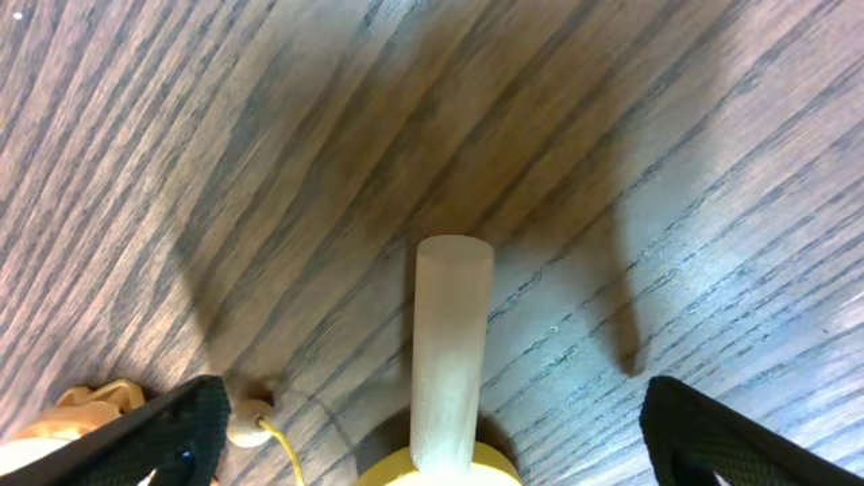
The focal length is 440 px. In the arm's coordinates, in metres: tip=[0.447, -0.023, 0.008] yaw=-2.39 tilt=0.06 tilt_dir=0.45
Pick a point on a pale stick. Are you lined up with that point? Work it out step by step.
Pale stick: at (448, 339)
Spot straight below the gripper: (427, 402)
Error right in the picture ≈ 0.004 m
Error up in the picture ≈ 0.016 m
Picture right, in the arm's axes = (cos(yaw), sin(yaw)) = (cos(-2.39), sin(-2.39)) = (-0.731, -0.683)
Picture up, in the arm's axes = (-sin(yaw), cos(yaw)) = (0.683, -0.731)
Move = error right × picture right + error up × picture up = 0.004 × (-0.731, -0.683) + 0.016 × (0.683, -0.731) = (0.008, -0.014) m
Target = tip + move = (0.447, -0.023) + (0.008, -0.014) = (0.455, -0.037) m
Length of the move = √(0.008² + (-0.014)²) = 0.016 m
Lined up (within 0.02 m)? 0.016 < 0.02, so yes
